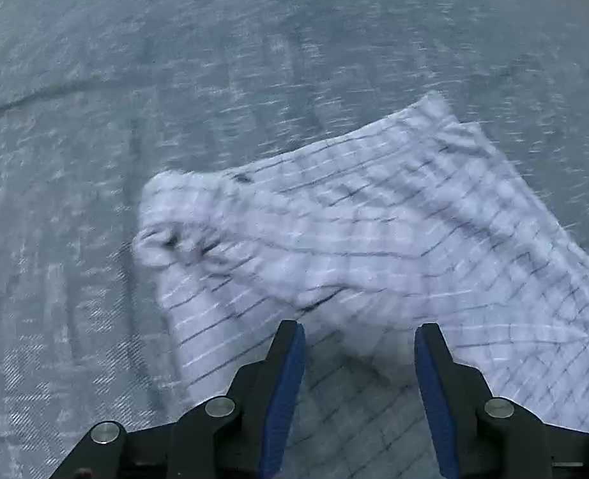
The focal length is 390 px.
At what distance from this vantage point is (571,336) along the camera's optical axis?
0.609 ft

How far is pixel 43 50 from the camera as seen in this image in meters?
0.234

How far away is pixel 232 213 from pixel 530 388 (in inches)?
6.94

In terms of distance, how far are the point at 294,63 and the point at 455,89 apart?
0.120 metres

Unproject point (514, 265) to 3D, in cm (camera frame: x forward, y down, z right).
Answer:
(20.4, 1.6, 12.7)

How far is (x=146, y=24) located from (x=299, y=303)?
0.241m

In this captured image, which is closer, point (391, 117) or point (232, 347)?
point (232, 347)

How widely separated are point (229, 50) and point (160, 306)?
0.178m

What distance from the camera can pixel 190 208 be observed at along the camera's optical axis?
16.4 centimetres

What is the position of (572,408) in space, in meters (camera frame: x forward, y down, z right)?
(0.170, 0.101, 0.155)

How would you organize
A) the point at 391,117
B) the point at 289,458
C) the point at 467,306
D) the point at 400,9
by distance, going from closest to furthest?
the point at 289,458, the point at 467,306, the point at 391,117, the point at 400,9

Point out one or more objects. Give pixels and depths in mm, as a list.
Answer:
- blue-grey bed cover (100, 79): 226 mm

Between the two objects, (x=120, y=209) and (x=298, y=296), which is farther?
(x=120, y=209)

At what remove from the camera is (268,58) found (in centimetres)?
24.9

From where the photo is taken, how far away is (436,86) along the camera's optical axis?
10.11 inches

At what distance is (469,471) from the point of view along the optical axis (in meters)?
0.060

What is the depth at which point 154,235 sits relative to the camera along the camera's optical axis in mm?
166

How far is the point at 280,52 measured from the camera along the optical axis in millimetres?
253
